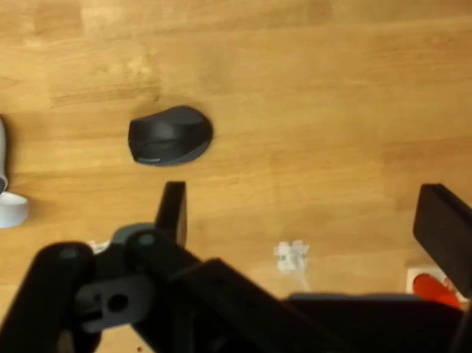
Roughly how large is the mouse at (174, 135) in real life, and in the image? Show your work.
True size ≈ 10.2 cm
Edges: (130, 150), (212, 124)
Size in pixels = √((212 − 130)² + (150 − 124)²) = 86 px
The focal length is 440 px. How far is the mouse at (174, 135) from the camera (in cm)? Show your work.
Depth = focal length × true size ÷ size in pixels = 440 × 10.2 ÷ 86 = 52.2 cm
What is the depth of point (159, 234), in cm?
11.8
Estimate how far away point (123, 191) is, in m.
0.560
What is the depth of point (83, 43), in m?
0.517
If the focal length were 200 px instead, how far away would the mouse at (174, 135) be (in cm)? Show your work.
Depth = focal length × true size ÷ size in pixels = 200 × 10.2 ÷ 86 = 23.7 cm
